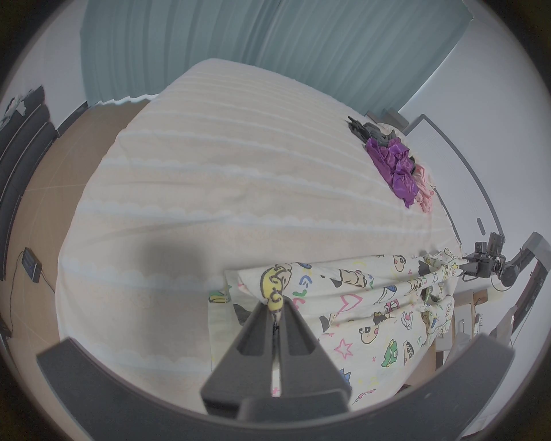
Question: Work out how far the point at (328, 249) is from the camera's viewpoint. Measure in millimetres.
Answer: Roughly 199 mm.

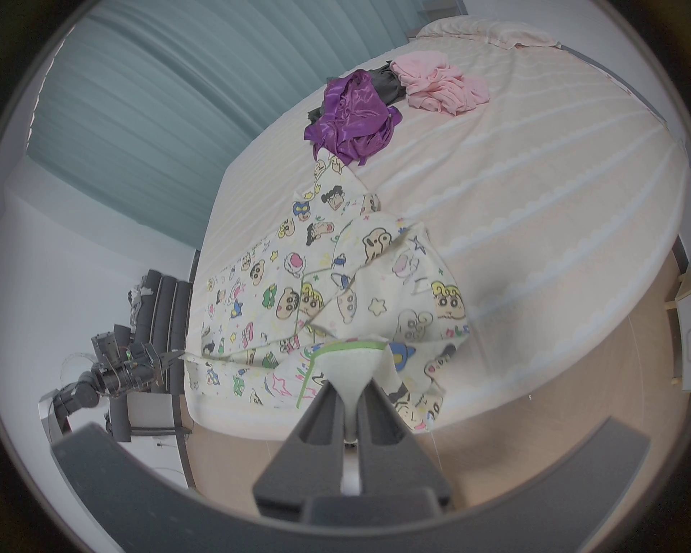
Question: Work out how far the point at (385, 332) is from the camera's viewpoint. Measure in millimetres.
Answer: Roughly 209 mm.

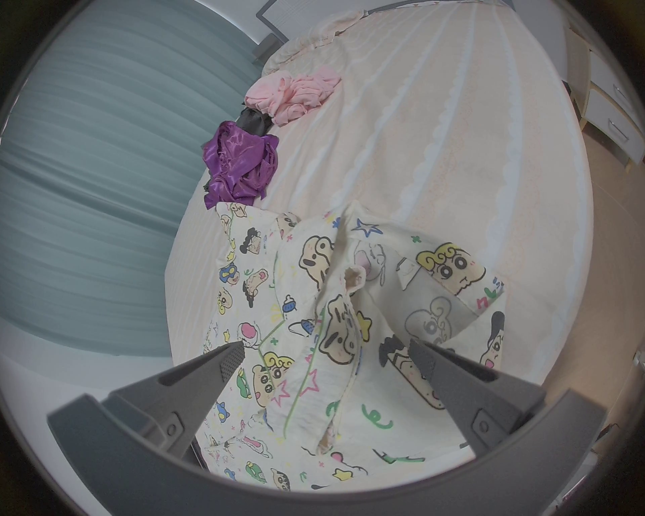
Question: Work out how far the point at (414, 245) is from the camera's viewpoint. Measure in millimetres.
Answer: Roughly 127 mm.

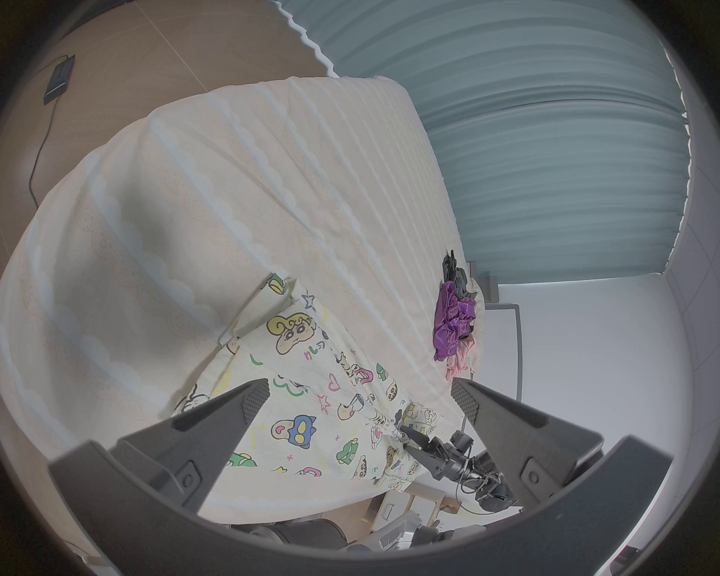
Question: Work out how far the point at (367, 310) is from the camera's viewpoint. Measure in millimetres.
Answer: Roughly 316 mm.

